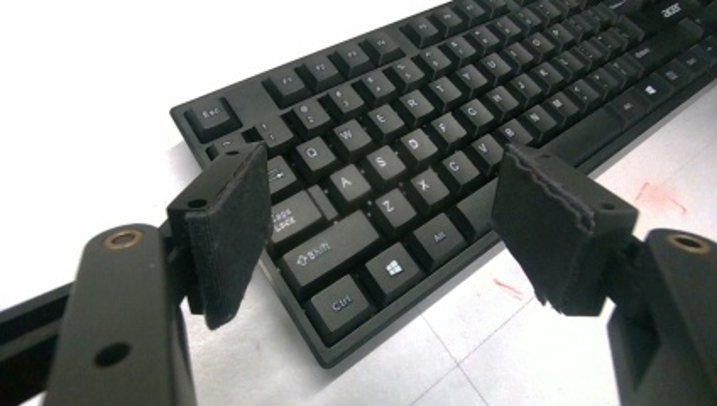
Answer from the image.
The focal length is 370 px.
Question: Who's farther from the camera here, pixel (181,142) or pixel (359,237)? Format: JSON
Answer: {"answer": "pixel (181,142)"}

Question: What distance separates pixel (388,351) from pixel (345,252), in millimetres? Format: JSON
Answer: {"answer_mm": 42}

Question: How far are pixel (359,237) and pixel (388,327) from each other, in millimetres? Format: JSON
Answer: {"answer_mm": 38}

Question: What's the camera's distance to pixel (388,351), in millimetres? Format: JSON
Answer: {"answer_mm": 142}

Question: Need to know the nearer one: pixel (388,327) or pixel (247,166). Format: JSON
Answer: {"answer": "pixel (247,166)"}

